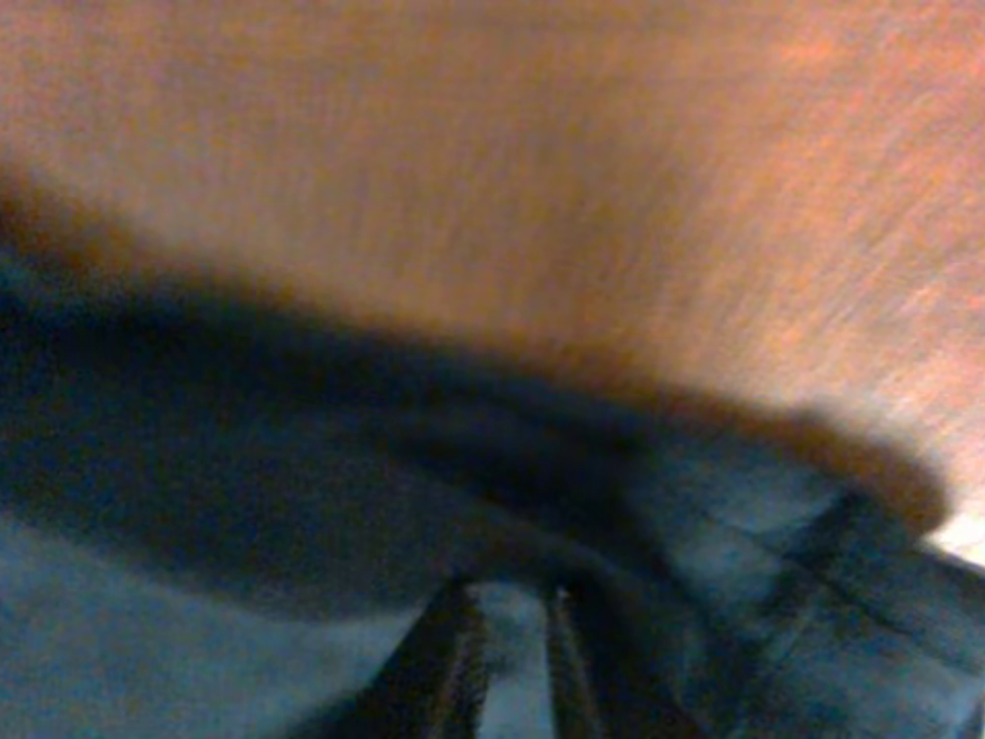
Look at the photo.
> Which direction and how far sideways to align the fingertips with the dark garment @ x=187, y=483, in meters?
0.060 metres to the left
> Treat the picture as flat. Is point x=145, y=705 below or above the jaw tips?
below
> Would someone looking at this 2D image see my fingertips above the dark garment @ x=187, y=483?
no
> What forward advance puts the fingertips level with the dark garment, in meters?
approx. 0.029 metres
